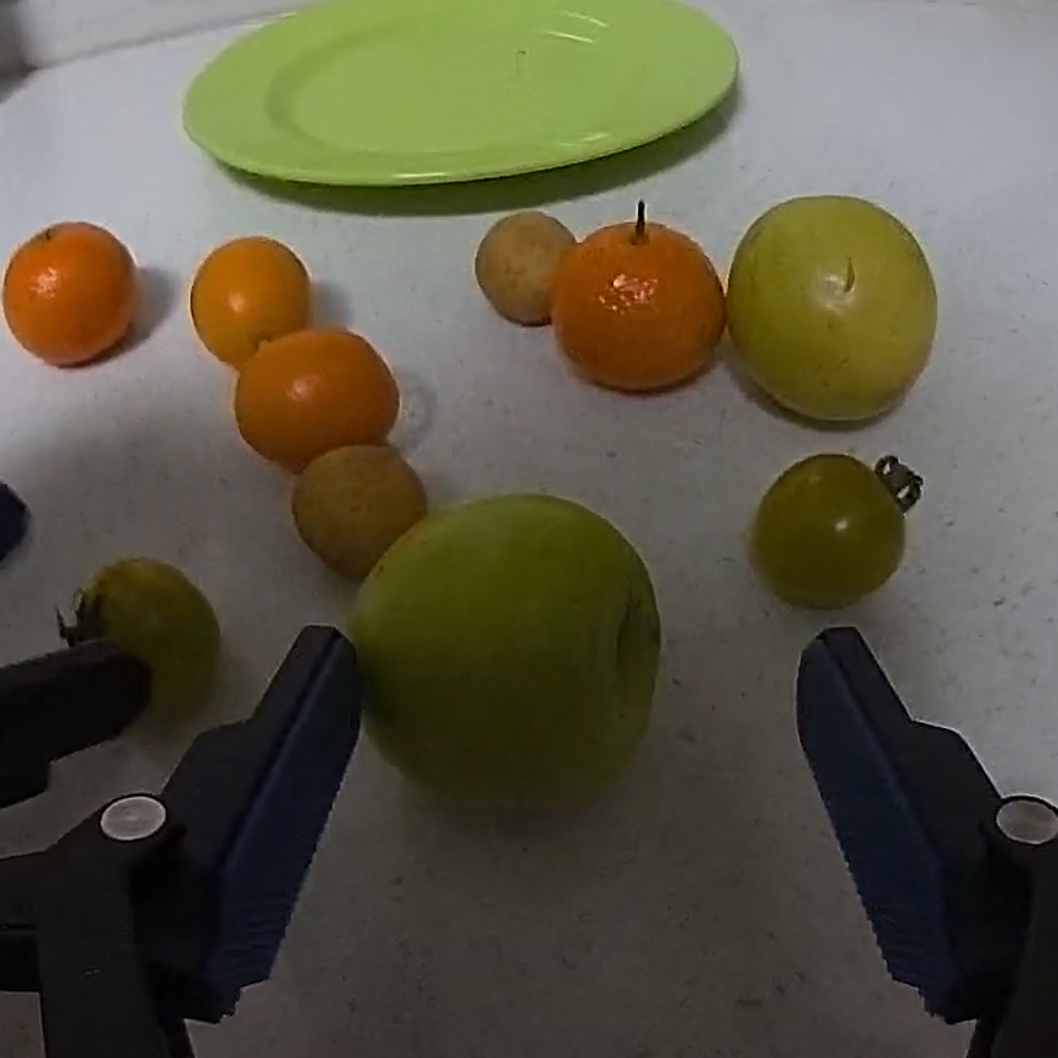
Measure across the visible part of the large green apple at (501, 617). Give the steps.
Real size ≈ 4.7 cm
Edge pixels: (471, 498), (549, 808)
Size in pixels = √((549 − 471)² + (808 − 498)²) = 320 px
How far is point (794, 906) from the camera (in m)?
0.125
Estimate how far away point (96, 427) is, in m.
0.210
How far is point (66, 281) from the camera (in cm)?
21.1
